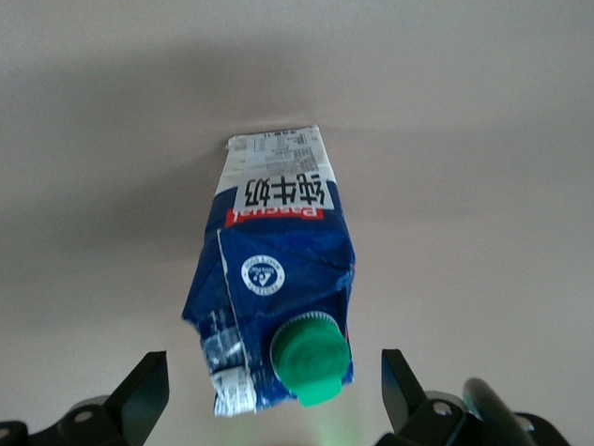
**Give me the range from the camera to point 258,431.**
Approximately 20.0 inches.

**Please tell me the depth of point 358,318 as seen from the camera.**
16.3 inches, roughly.

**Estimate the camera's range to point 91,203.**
I'd estimate 12.7 inches.

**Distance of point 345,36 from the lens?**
About 10.7 inches from the camera.

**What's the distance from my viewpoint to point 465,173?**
It's roughly 13.2 inches from the lens.

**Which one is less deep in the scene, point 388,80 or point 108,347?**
Looks like point 388,80.

